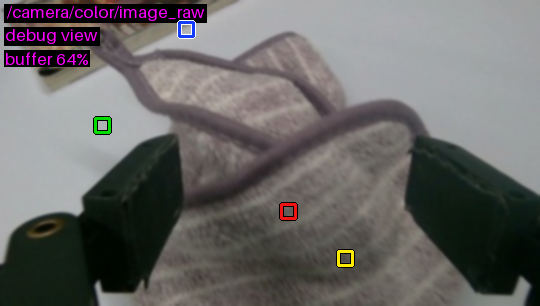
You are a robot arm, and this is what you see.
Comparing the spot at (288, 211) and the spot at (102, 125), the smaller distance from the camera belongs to the spot at (288, 211).
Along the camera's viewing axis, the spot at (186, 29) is 29.7cm out.
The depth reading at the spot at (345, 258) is 12.6cm.
